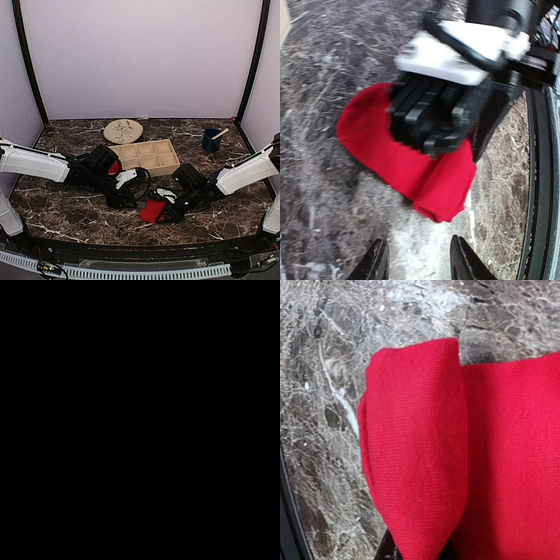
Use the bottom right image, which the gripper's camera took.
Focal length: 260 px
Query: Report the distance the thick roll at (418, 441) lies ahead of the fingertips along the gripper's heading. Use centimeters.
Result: 0.6
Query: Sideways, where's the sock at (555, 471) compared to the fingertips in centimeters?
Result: 3.7 right
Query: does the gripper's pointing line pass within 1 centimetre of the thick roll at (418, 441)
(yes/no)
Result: No.
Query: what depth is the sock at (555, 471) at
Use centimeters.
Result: 6.2
